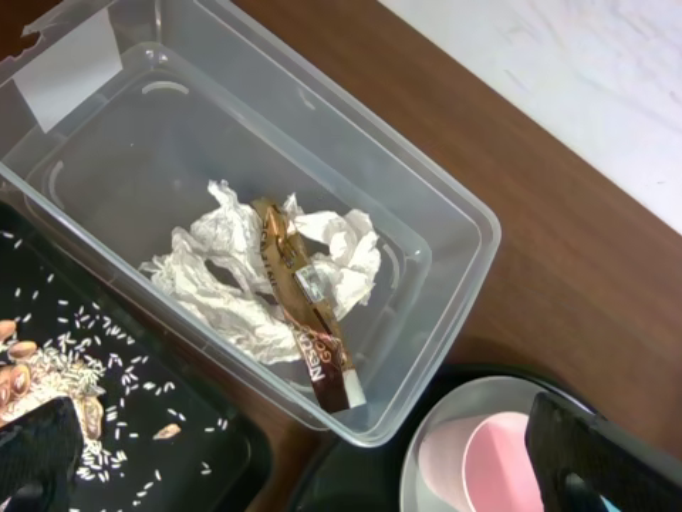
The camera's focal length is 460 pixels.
How much extra depth does point [162, 425] have over point [293, 391]?
Answer: It's 2.4 inches farther away.
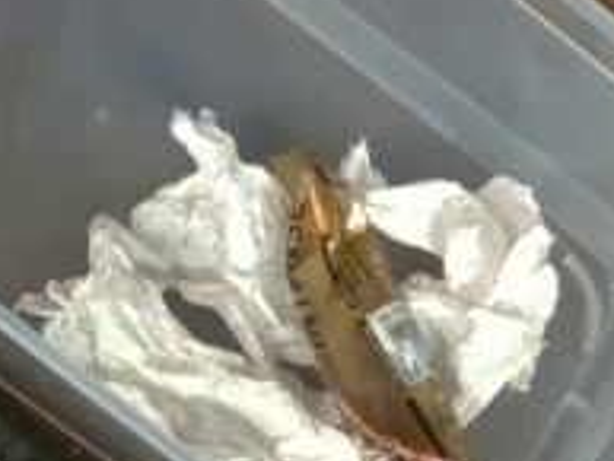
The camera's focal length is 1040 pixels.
How much extra depth does point [160, 46] have over point [408, 354]?
Answer: It's 2.3 inches farther away.
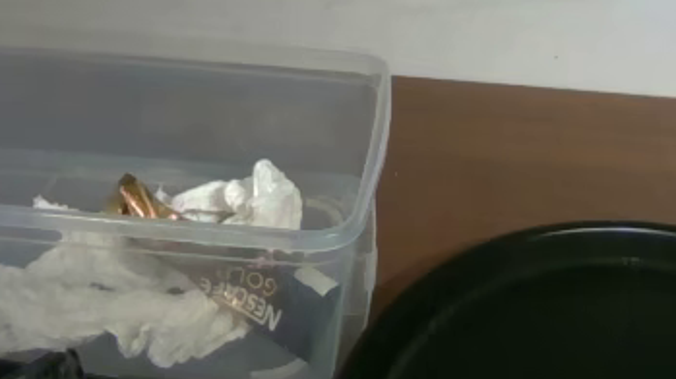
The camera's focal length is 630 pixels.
How much extra depth does point [554, 198] have over point [161, 352]?
Answer: It's 5.7 inches farther away.
